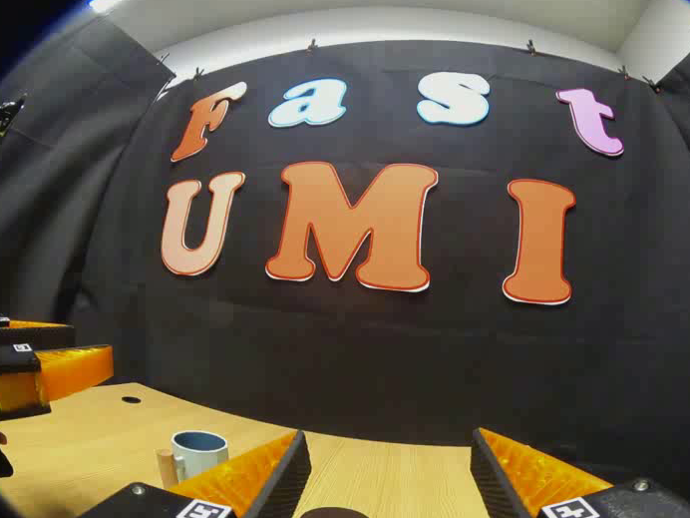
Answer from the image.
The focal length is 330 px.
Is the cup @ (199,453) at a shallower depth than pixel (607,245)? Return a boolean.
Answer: True
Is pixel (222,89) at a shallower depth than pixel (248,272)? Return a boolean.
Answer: False
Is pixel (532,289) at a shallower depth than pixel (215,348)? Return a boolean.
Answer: True
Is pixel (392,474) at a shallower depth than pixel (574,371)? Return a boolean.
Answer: True
